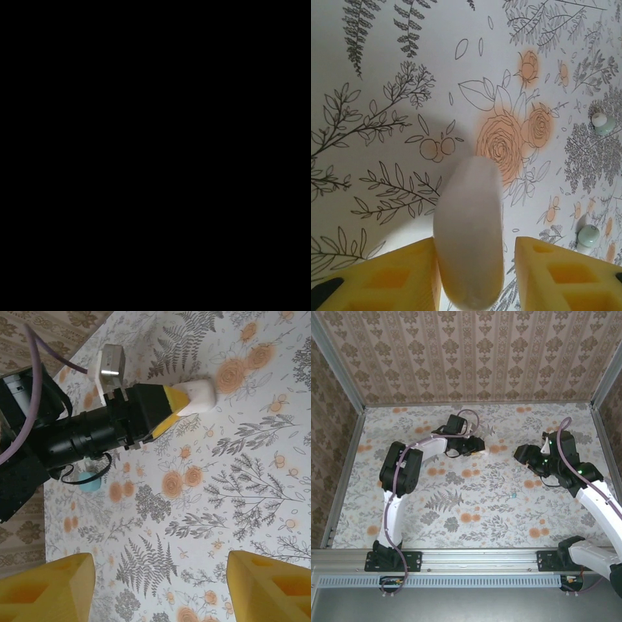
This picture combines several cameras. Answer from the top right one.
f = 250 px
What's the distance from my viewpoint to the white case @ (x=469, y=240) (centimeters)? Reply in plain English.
From the viewpoint of this photo, the white case @ (x=469, y=240) is 7cm away.
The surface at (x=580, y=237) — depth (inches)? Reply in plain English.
The range from the camera to the surface at (x=580, y=237) is 9in.
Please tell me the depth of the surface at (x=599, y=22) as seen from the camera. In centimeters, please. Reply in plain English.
In camera coordinates, the surface at (x=599, y=22) has a depth of 22cm.
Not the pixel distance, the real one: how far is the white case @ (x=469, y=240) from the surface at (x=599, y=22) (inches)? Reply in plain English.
The actual distance between the white case @ (x=469, y=240) and the surface at (x=599, y=22) is close to 9in.
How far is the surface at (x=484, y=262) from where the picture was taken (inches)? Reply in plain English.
The surface at (x=484, y=262) is at a depth of 3in.
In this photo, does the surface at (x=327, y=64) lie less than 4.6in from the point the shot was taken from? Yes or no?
Yes.
